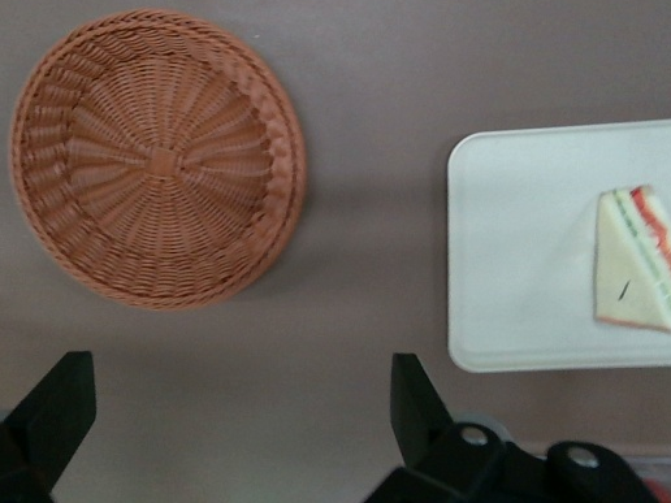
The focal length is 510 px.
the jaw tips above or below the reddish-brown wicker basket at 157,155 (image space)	below
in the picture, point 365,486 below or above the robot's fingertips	below
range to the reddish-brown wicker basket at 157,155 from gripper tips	39 cm
